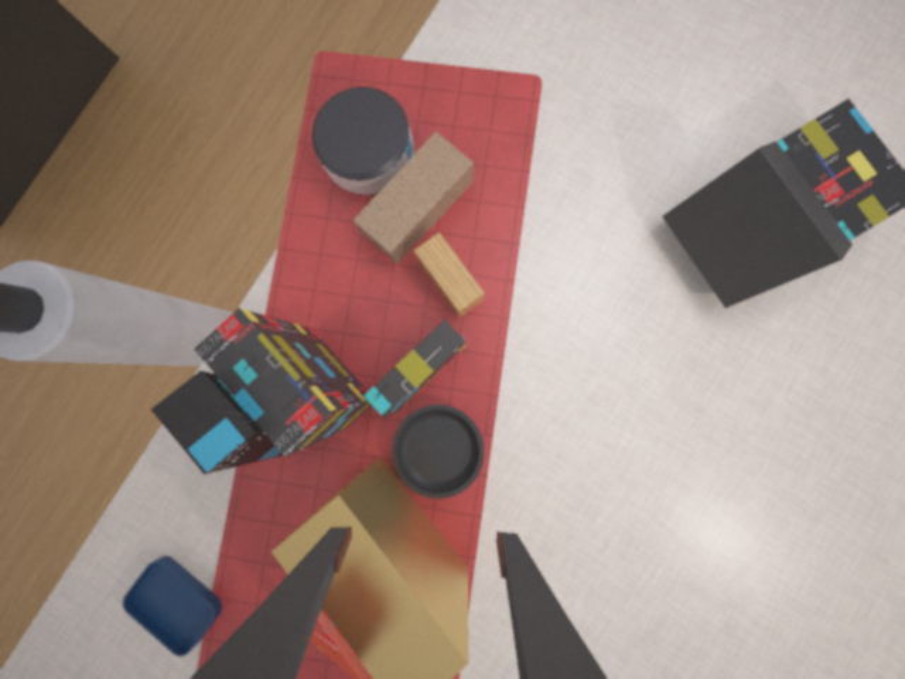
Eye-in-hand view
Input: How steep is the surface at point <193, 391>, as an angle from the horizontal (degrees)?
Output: 11
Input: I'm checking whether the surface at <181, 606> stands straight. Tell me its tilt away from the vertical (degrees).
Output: 90
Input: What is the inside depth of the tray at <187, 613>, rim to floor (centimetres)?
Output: 0.8
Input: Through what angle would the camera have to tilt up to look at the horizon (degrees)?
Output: 85
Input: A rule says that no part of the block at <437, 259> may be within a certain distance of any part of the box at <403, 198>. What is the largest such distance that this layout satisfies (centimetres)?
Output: 1.3
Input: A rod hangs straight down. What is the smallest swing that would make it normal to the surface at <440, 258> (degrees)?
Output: 0
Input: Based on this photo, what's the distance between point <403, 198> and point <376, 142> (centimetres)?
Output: 5.5
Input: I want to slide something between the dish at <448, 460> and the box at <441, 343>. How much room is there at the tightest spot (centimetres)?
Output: 0.9
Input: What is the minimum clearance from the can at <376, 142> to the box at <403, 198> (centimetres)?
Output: 0.7
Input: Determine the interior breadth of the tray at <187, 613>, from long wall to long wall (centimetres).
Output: 4.6
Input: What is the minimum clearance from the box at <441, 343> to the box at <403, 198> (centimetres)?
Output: 7.4
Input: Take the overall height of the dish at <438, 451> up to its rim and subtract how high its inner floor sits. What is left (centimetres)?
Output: 1.0
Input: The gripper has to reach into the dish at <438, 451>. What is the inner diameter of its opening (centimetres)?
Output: 6.9
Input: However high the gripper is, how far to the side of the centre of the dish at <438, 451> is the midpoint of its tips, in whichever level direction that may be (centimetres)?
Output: 0.7
